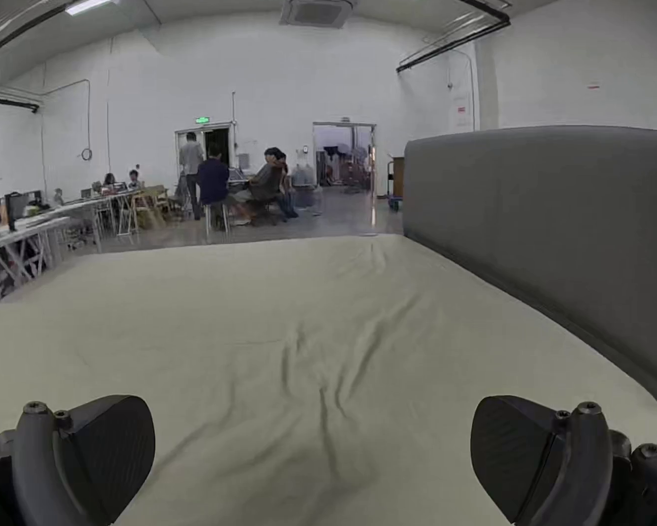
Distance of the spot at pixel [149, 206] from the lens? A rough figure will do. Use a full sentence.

The range from the camera to the spot at pixel [149, 206] is 4.32 meters.

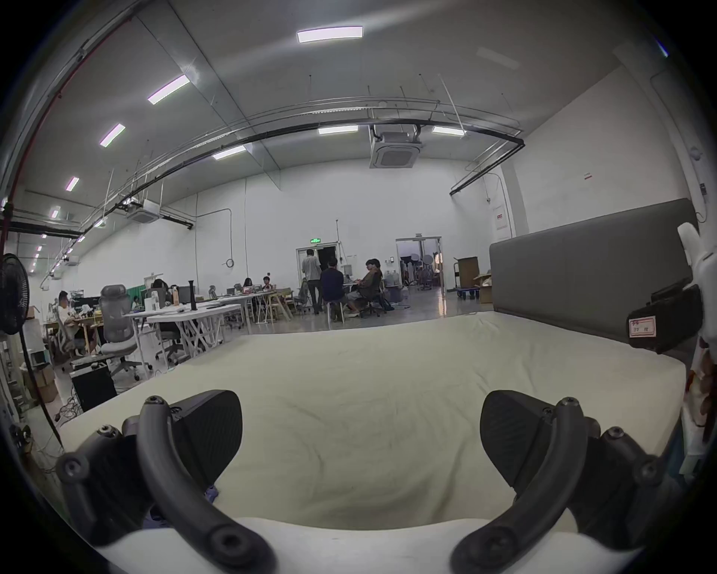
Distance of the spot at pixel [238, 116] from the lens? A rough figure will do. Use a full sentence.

The range from the camera to the spot at pixel [238, 116] is 3.55 meters.

